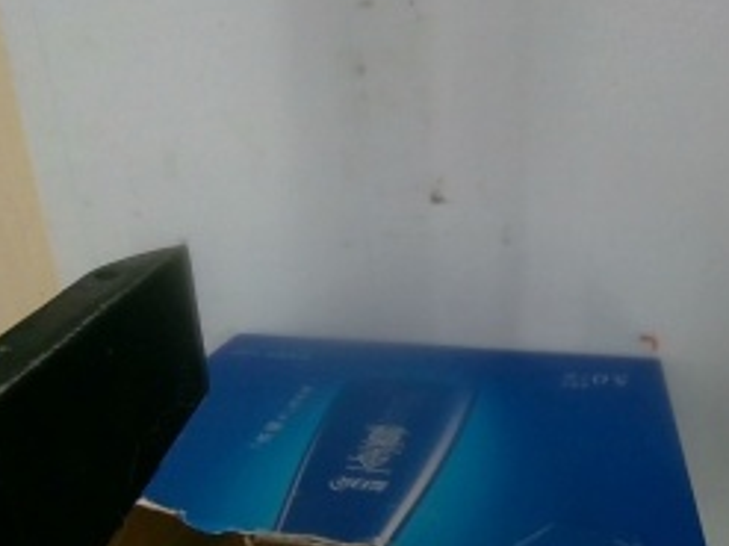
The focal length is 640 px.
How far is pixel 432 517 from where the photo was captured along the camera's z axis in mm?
226

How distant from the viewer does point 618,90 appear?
0.951ft

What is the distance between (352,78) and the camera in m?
0.33

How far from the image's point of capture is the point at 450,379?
32.2cm

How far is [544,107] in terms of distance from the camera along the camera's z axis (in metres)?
0.30

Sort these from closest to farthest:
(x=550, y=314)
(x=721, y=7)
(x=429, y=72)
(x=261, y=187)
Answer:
(x=721, y=7)
(x=429, y=72)
(x=550, y=314)
(x=261, y=187)

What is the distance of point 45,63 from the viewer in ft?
1.25

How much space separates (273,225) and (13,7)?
0.613 feet

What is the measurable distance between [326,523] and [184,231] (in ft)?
0.71

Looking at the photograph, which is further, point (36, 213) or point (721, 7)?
point (36, 213)

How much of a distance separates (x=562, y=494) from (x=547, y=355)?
0.386 feet

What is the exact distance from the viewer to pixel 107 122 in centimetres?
38.3

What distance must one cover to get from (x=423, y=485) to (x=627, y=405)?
4.19 inches

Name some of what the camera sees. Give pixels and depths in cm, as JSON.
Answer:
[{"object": "box", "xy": [461, 461], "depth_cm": 25.5}]

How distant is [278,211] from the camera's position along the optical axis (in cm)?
36.7

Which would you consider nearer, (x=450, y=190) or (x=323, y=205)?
(x=450, y=190)

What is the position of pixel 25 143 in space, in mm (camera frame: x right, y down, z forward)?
(-203, -79, 414)

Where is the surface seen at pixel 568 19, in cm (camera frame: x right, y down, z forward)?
(9.6, -12.0, 28.7)
